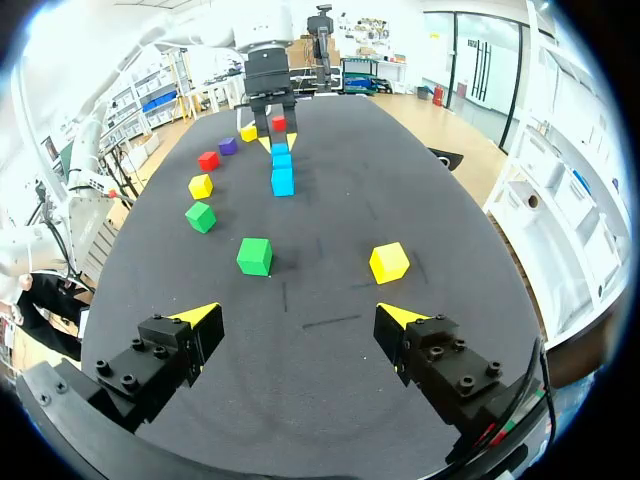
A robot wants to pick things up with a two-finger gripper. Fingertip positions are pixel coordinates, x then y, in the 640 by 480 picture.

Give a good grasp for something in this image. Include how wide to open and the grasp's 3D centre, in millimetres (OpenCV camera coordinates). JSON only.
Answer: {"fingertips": [[184, 218], [222, 227]], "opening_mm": 79, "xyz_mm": [-152, -15, 285]}

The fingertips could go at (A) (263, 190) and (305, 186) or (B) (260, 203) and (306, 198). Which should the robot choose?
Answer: A

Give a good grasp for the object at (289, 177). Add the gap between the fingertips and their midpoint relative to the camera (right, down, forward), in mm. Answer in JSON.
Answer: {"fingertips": [[267, 187], [301, 185]], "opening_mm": 53, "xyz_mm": [-33, -71, 321]}

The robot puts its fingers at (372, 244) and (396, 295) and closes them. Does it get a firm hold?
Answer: Yes

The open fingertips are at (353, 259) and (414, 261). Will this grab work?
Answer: Yes

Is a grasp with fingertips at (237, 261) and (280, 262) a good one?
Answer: Yes

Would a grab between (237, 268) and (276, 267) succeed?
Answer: Yes

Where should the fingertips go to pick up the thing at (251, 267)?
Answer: [[230, 257], [288, 265]]

